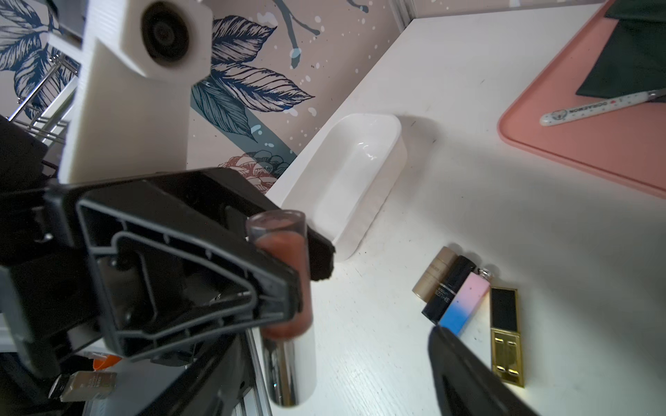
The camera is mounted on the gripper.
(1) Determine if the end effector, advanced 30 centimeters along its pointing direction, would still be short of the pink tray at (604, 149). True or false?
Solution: false
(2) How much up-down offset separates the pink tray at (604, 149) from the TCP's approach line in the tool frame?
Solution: up 2.8 centimeters
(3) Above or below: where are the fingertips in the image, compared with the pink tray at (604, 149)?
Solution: below
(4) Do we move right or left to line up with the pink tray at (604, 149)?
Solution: right
